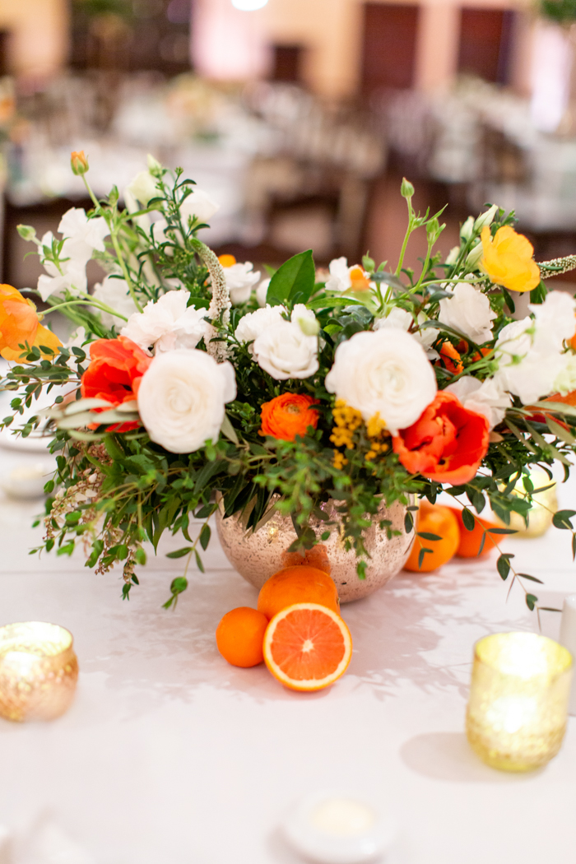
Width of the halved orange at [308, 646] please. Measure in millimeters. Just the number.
75

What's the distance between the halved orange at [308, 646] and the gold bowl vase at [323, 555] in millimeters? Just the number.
110

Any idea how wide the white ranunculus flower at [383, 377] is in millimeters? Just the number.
82

